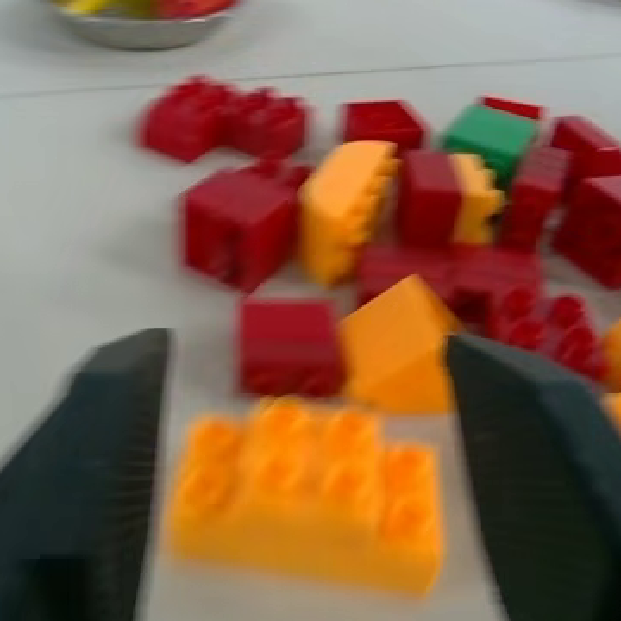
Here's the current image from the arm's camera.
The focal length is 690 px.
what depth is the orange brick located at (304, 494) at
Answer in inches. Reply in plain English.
The depth of the orange brick located at (304, 494) is 6.1 in.
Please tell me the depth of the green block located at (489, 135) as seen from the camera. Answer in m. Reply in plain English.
The range from the camera to the green block located at (489, 135) is 0.286 m.
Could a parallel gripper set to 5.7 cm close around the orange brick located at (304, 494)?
yes
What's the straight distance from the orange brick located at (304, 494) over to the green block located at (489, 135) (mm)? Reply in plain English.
distance from the orange brick located at (304, 494) to the green block located at (489, 135) is roughly 194 mm
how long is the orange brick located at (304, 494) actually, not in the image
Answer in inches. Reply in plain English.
The actual length of the orange brick located at (304, 494) is close to 2.5 in.
